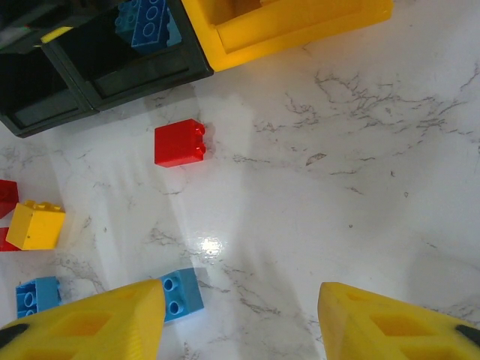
If paint floods the photo upward from the bottom, does the studs-up blue lego near x=37, y=295 stay clear of it longer than the red lego near x=178, y=140?
A: yes B: no
B
To make space for a caption beside the studs-up blue lego near x=37, y=295, away from the red lego near x=178, y=140, should the image be padded on the right or left edge?
A: right B: left
B
To move the studs-up blue lego near x=37, y=295 to the centre of the picture, should it be slid right or left?
A: left B: right
B
If the image were displayed upside down on a monitor, which of the red lego near x=178, y=140 or the studs-up blue lego near x=37, y=295 would a viewer see further down the screen?
A: the red lego B: the studs-up blue lego
A
